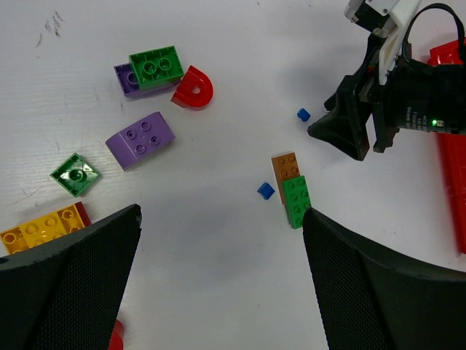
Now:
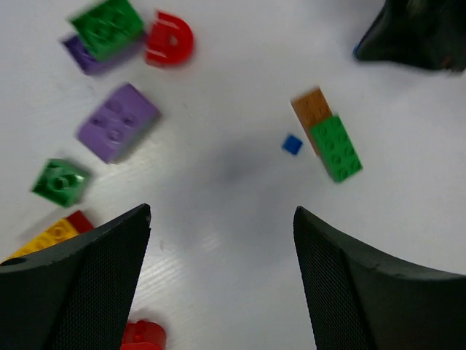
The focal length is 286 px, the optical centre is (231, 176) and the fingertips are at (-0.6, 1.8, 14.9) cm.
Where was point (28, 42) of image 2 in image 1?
[84, 60]
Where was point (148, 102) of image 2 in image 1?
[170, 130]
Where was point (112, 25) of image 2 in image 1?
[159, 67]
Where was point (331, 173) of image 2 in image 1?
[291, 219]
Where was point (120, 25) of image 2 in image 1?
[165, 69]
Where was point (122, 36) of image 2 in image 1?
[163, 77]
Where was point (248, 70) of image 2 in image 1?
[244, 126]
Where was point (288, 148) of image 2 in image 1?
[262, 193]
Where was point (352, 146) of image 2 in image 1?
[310, 202]
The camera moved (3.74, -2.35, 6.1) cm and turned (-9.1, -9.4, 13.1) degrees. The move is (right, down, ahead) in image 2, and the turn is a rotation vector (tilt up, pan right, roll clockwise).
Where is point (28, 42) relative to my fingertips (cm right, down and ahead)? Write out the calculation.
In image 1: (84, 60)
Lens distortion: small
With the camera's turn undone = (84, 60) rotated by (9.1, 9.4, -13.1) degrees = (104, 47)
Shift in x = 104 - 28 = 76 px
Pixels from centre = 104 - 231 = -127 px
Depth = (focal length * move right - pixels from centre * move ahead) / shift = (286 * 3.74 - (-127) * 6.1) / 76 = (1069.64 - (-774.7)) / 76 = 1844.34 / 76 = 24.3 cm
Right of the camera ≈ -17.6 cm
Down from the camera ≈ -11.5 cm
Offset = (right, down, depth) - fingertips = (-17.6, -11.5, 24.3) - (-0.6, 1.8, 14.9) = (-17.0, -13.3, 9.4) cm
Would closing now pinch that exact spot? no
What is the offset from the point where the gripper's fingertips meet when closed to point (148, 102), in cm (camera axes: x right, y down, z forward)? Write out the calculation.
In image 1: (170, 130)
Lens distortion: small
With the camera's turn undone = (170, 130) rotated by (9.1, 9.4, -13.1) degrees = (202, 94)
Shift in x = 202 - 148 = 54 px
Pixels from centre = 202 - 231 = -29 px
Depth = (focal length * move right - pixels from centre * move ahead) / shift = (286 * 3.74 - (-29) * 6.1) / 54 = (1069.64 - (-176.9)) / 54 = 1246.54 / 54 = 23.1 cm
Right of the camera = (x - centre x) * depth / focal length = (148 - 231) * 23.1 / 286 = -6.7 cm
Down from the camera = (y - centre y) * depth / focal length = (102 - 176) * 23.1 / 286 = -6.0 cm
Offset = (right, down, depth) - fingertips = (-6.7, -6.0, 23.1) - (-0.6, 1.8, 14.9) = (-6.1, -7.8, 8.2) cm
Would closing now pinch that exact spot? no
